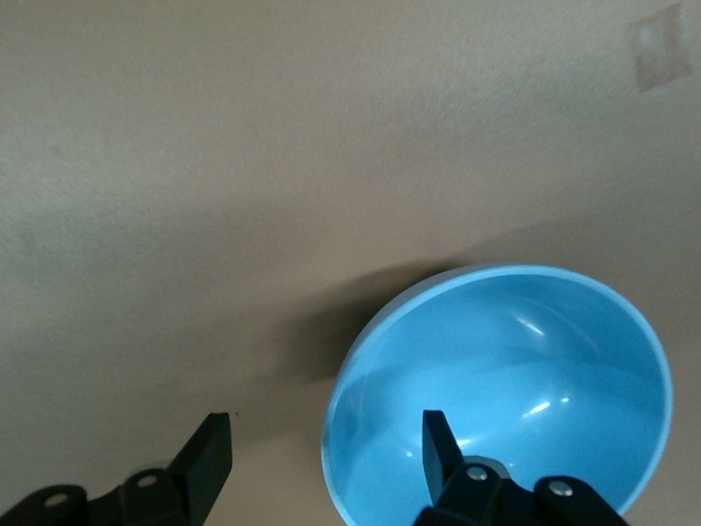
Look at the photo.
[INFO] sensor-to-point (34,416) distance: 20.2 centimetres
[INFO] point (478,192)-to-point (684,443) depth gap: 4.4 centimetres
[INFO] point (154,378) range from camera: 20.2 centimetres
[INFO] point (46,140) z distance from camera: 17.3 centimetres
